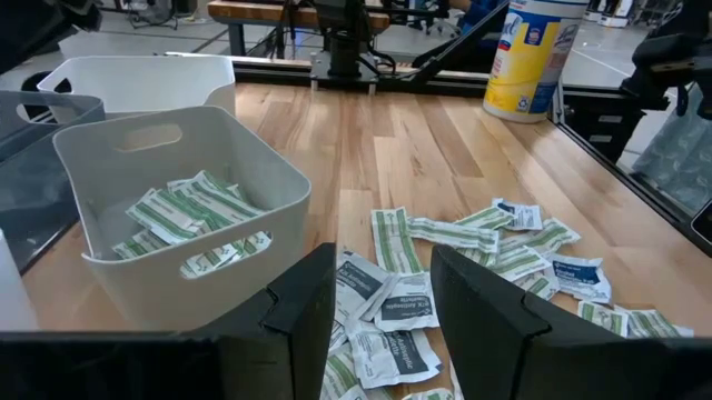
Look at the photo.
What depth does the camera see pixel [45, 163] at?
A. 8.2 centimetres
B. 15.1 centimetres
C. 27.7 centimetres
D. 4.5 centimetres
=> C
Range to pixel [129, 62]?
A. 27.5 centimetres
B. 46.0 centimetres
C. 16.5 centimetres
D. 9.9 centimetres
=> B
Which is nearer to the camera, would you say: pixel [389, 326] or pixel [169, 252]?
A. pixel [389, 326]
B. pixel [169, 252]
=> B
Estimate, in the real 3D scene, the distance from pixel [269, 88] to pixel [244, 265].
A. 48.0 centimetres
B. 15.1 centimetres
C. 26.9 centimetres
=> A
Let me know whether pixel [244, 265] is farther from the camera than 10 centimetres.
A. Yes
B. No
=> A
For this image, determine the depth of pixel [468, 169].
A. 73.8 centimetres
B. 198.2 centimetres
C. 45.0 centimetres
D. 120.9 centimetres
=> C
Guess how far pixel [269, 88] is from the lens.
A. 31.5 centimetres
B. 15.6 centimetres
C. 63.8 centimetres
=> C
Estimate, in the real 3D scene, the distance from pixel [389, 326] to pixel [129, 62].
A. 31.2 centimetres
B. 46.4 centimetres
=> B
